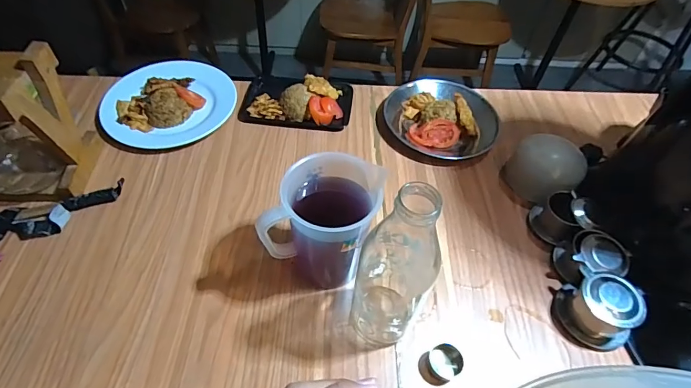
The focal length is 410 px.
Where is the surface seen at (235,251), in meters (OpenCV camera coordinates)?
(-0.167, 0.087, 0.610)

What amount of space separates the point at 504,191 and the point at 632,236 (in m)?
0.190

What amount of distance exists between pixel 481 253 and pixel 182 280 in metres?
0.445

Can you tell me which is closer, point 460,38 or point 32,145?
point 32,145

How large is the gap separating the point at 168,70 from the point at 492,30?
1737 mm

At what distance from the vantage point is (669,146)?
613 millimetres

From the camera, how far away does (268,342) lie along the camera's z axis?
0.534 metres

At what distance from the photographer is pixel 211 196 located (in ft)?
2.213

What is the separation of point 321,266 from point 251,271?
0.109 meters

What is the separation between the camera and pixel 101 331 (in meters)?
0.525

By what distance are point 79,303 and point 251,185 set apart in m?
0.302

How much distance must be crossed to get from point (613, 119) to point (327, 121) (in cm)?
57.2

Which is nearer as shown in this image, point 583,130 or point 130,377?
point 130,377

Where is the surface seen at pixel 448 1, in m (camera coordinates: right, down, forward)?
(0.557, -1.051, 2.244)

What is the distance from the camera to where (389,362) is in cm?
53.1

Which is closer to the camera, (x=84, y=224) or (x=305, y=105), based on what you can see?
(x=84, y=224)

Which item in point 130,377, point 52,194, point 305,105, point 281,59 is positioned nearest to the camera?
point 130,377

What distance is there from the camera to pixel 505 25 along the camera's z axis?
6.761 ft

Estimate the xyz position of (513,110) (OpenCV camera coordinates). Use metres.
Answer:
(0.339, -0.170, 0.849)

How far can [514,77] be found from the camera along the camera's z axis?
2.593 meters

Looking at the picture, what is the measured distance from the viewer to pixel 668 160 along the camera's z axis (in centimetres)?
61.8

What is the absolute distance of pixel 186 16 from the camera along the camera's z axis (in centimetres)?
208.6

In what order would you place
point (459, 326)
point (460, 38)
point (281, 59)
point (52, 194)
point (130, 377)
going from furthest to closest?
point (281, 59) > point (460, 38) > point (52, 194) > point (459, 326) > point (130, 377)
